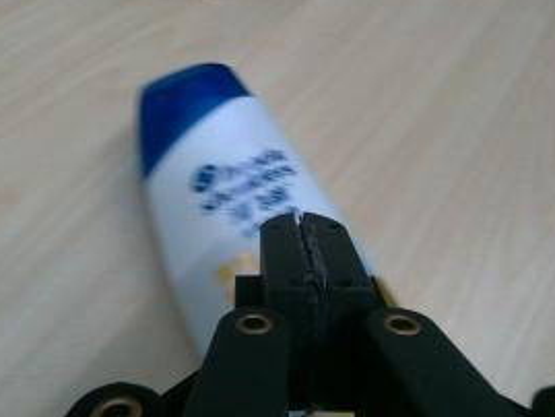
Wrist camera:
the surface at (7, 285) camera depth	14.7 centimetres
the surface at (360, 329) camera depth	7.5 centimetres
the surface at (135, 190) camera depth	17.3 centimetres
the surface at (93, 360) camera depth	14.1 centimetres
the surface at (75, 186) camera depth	16.9 centimetres
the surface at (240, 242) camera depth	12.0 centimetres
